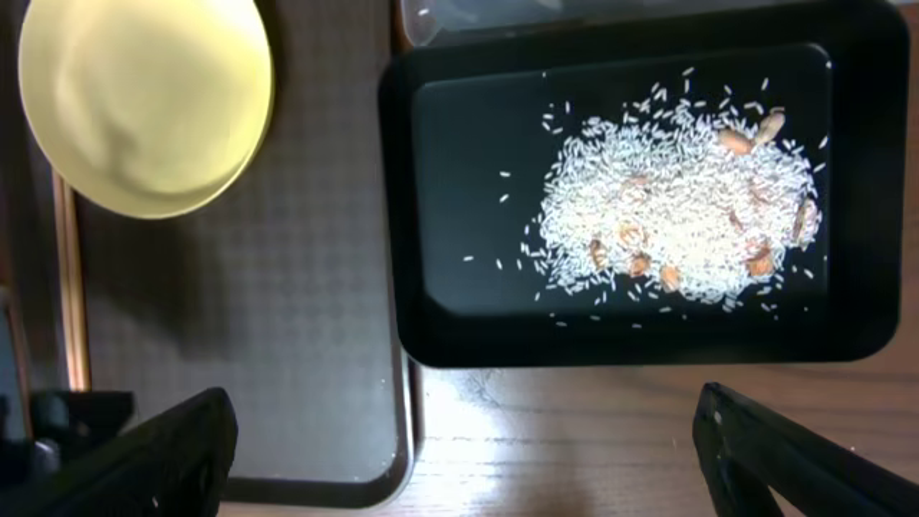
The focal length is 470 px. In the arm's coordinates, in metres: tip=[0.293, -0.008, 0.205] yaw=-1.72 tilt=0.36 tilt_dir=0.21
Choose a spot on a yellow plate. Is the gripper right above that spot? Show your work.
Yellow plate: at (148, 78)
Spot straight below the gripper: (500, 281)
Error right in the picture ≈ -0.243 m
Error up in the picture ≈ 0.136 m
Picture right, in the arm's axes = (cos(yaw), sin(yaw)) = (cos(-1.72), sin(-1.72)) = (-0.149, -0.989)
Picture up, in the arm's axes = (-sin(yaw), cos(yaw)) = (0.989, -0.149)
Move = error right · picture right + error up · picture up = -0.243 · (-0.149, -0.989) + 0.136 · (0.989, -0.149) = (0.171, 0.220) m
New position = tip + move = (0.293, -0.008) + (0.171, 0.220) = (0.464, 0.212) m
Distance to move = √(0.171² + 0.220²) = 0.279 m
Lined up (within 0.02 m)? 0.279 ≥ 0.02, so no
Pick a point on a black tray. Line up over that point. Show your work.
Black tray: at (467, 95)
Spot straight below the gripper: (500, 281)
Error right in the picture ≈ -0.022 m
Error up in the picture ≈ 0.119 m
Picture right, in the arm's axes = (cos(yaw), sin(yaw)) = (cos(-1.72), sin(-1.72)) = (-0.149, -0.989)
Picture up, in the arm's axes = (-sin(yaw), cos(yaw)) = (0.989, -0.149)
Move = error right · picture right + error up · picture up = -0.022 · (-0.149, -0.989) + 0.119 · (0.989, -0.149) = (0.121, 0.004) m
New position = tip + move = (0.293, -0.008) + (0.121, 0.004) = (0.414, -0.004) m
Distance to move = √(0.121² + 0.004²) = 0.121 m
Already lined up (within 0.02 m)? 0.121 ≥ 0.02, so no
